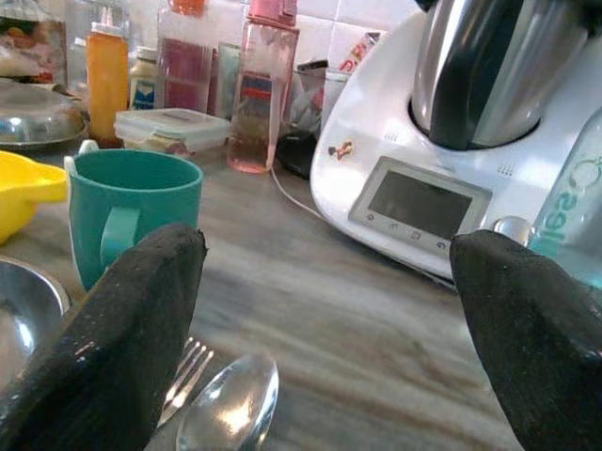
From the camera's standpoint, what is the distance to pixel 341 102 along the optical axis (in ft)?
1.57

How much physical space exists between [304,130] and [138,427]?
24.54 inches

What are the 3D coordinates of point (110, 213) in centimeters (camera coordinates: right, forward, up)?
(-10.2, 20.6, 0.4)

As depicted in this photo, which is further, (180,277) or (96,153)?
(96,153)

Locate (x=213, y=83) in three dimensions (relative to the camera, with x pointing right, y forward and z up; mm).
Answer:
(-158, 701, 254)

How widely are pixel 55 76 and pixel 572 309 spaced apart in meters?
1.02

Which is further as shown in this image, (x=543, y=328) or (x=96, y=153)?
(x=96, y=153)

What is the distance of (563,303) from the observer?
0.212 feet

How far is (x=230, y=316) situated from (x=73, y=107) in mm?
419

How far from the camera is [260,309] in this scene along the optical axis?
0.29 m

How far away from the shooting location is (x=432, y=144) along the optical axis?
1.378 feet

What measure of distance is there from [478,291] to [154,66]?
0.75 meters

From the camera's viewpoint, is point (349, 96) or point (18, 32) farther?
point (18, 32)

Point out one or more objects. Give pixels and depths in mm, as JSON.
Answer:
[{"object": "mug", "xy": [132, 211], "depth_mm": 210}, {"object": "spoon", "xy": [231, 410], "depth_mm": 178}]

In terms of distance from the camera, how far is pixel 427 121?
0.43m

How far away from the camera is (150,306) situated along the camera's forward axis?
6.5 centimetres

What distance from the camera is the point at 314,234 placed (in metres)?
0.43

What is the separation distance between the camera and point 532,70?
37.7cm
